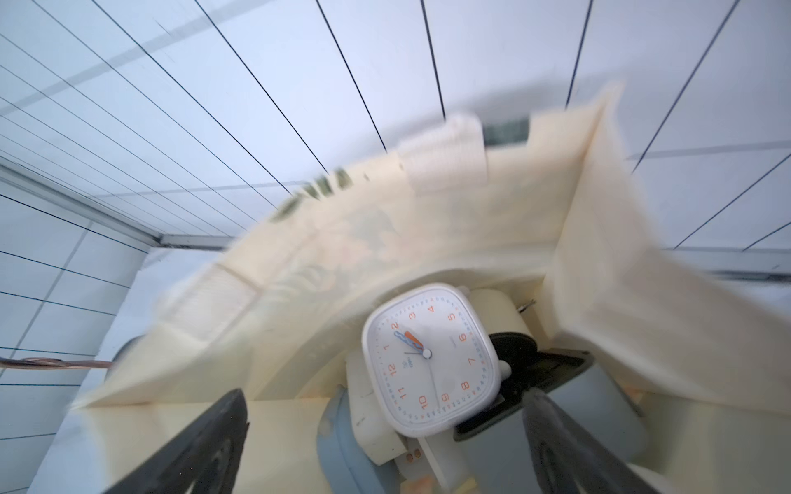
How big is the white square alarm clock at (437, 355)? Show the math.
Real size ~ 8.3 cm
Edge pixels: (371, 382), (488, 336)
Size in the image = sqrt((488 - 371)**2 + (382 - 336)**2) = 126 px
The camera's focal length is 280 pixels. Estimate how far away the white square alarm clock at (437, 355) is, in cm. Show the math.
Distance = focal length * real size / size in the image = 280 * 8.3 / 126 = 18.4 cm
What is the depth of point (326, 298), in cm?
20.6
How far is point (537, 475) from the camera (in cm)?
8.7
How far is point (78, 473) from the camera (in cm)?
43.7
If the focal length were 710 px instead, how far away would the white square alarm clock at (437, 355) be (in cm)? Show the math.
Distance = focal length * real size / size in the image = 710 * 8.3 / 126 = 46.8 cm
